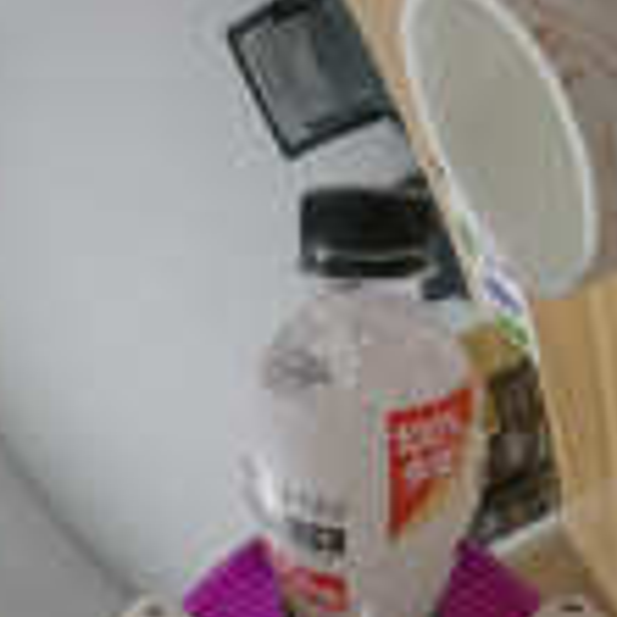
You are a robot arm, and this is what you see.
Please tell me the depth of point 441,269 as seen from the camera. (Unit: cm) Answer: 139.2
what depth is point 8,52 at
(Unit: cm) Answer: 136.8
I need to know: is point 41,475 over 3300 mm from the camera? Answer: No.
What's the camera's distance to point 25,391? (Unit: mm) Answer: 1790
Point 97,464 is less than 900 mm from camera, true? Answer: No.
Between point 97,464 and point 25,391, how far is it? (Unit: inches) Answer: 17.6
